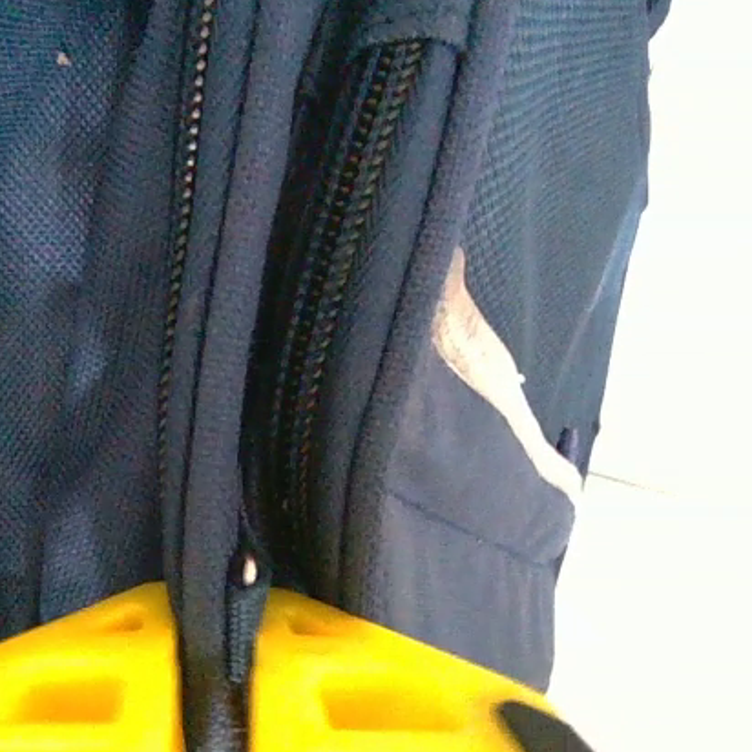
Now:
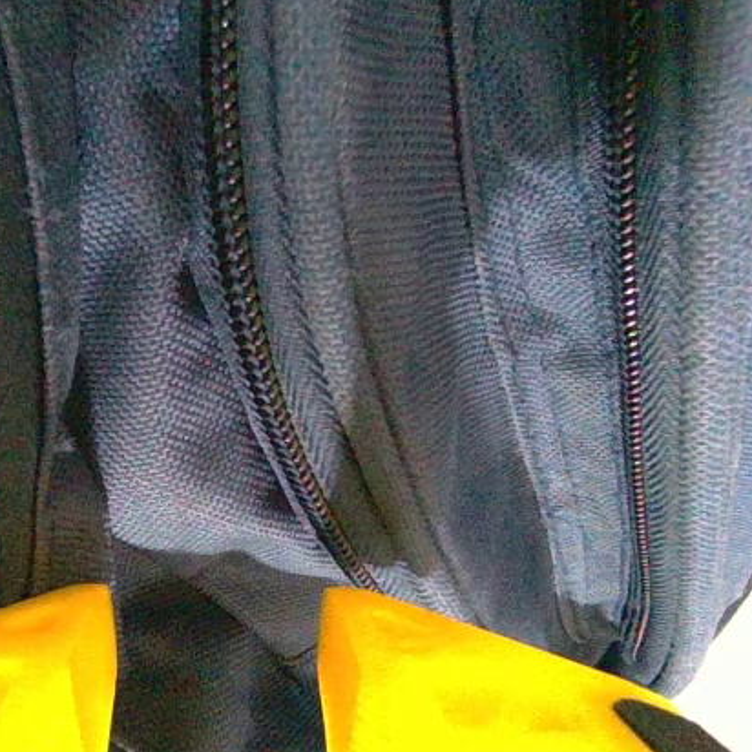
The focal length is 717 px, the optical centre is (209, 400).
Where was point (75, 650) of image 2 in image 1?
on the gripper
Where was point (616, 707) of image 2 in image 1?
on the gripper
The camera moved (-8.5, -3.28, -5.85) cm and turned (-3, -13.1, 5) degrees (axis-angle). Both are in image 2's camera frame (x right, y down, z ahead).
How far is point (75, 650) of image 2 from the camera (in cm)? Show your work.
Same point in image 1: it moves with the camera, so can't triangulate
Depth ≈ 7.5 cm
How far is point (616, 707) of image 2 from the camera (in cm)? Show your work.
Same point in image 1: it moves with the camera, so can't triangulate
Depth ≈ 6.2 cm
